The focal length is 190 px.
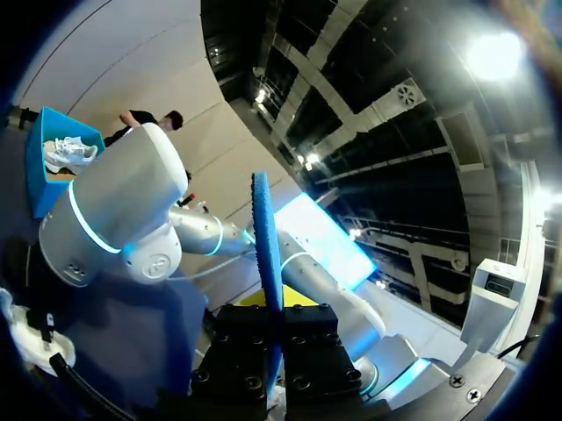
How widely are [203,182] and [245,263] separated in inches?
43.28

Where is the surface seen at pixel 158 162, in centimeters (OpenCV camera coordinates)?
(-10.9, -4.7, 13.7)

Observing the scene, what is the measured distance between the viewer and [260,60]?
4.874m

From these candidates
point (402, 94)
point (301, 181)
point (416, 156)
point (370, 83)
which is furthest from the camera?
point (301, 181)

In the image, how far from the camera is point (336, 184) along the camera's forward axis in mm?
6612

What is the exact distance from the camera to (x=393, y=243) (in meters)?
5.710

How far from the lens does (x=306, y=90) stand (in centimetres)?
462.7

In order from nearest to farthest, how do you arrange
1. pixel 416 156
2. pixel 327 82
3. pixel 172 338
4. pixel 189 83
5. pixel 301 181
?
pixel 172 338, pixel 189 83, pixel 416 156, pixel 327 82, pixel 301 181

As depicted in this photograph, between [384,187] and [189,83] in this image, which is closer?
[189,83]

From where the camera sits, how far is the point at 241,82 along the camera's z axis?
5840 mm

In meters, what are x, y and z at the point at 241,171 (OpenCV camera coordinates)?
(-0.468, -0.531, 2.199)

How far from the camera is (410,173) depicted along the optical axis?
151.37 inches

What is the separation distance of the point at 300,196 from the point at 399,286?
23.032ft

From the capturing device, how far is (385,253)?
20.500 ft

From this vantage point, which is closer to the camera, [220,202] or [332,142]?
[220,202]

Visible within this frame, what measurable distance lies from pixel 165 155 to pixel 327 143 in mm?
6128

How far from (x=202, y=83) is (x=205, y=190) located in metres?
1.482

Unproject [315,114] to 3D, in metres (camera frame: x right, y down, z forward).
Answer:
(1.134, -3.142, 5.133)

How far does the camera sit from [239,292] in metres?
2.007

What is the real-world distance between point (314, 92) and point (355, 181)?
3143mm

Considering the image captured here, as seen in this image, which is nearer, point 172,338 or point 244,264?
point 172,338

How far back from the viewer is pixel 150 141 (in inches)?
5.12

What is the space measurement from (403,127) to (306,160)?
13.303ft
